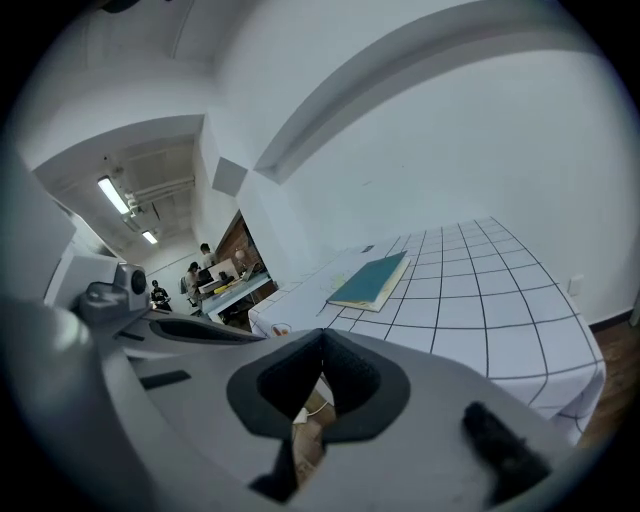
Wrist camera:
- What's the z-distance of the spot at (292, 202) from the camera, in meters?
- 1.01m.
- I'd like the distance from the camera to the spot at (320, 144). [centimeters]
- 70cm.
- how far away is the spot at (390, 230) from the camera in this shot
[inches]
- 27in.
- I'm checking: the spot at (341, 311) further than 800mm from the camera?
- No.
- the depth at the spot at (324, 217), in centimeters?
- 89cm.
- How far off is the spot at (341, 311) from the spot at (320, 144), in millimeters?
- 810mm.
